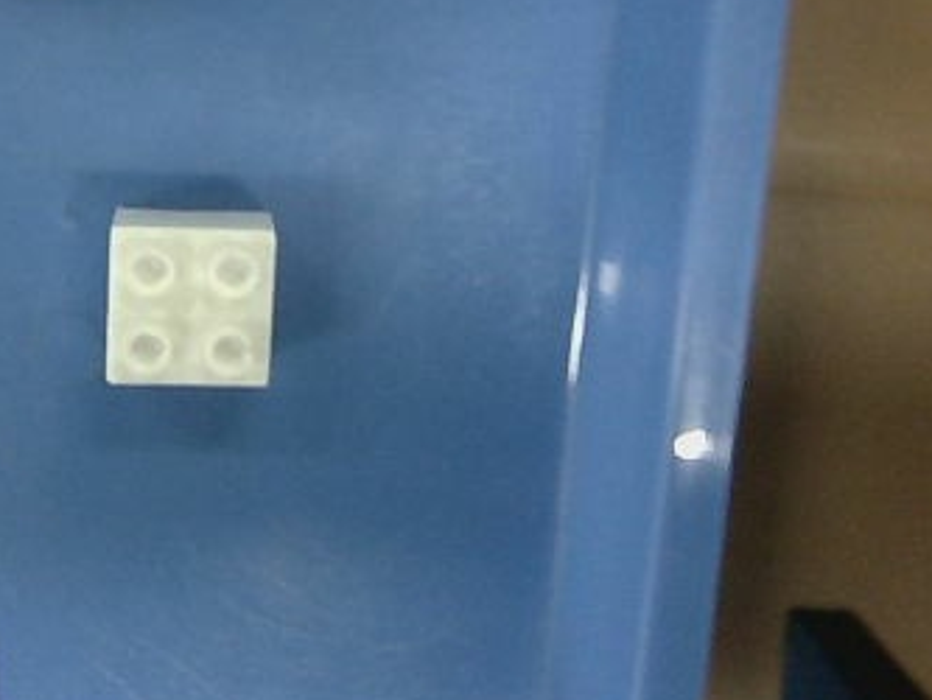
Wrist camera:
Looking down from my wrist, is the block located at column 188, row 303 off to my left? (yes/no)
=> yes
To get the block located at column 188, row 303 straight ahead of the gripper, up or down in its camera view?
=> Shift up, then it points at the block located at column 188, row 303.
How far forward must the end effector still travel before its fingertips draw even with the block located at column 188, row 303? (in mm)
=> 95 mm ahead.
